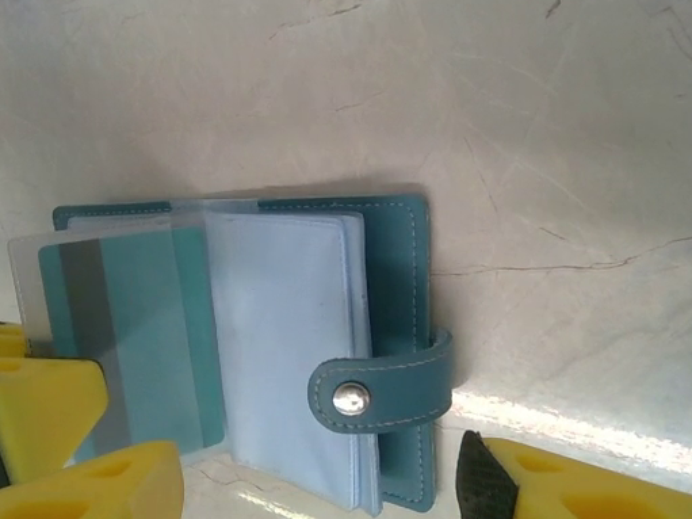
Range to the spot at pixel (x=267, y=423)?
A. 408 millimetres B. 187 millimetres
B
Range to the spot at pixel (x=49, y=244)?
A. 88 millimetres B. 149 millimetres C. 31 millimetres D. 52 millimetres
B
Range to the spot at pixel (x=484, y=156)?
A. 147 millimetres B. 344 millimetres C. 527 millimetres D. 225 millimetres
A
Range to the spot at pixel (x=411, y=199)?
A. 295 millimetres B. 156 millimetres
B
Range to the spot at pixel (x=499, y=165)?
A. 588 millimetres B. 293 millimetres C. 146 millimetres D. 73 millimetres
C
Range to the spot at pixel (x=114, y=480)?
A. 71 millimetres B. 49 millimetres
A
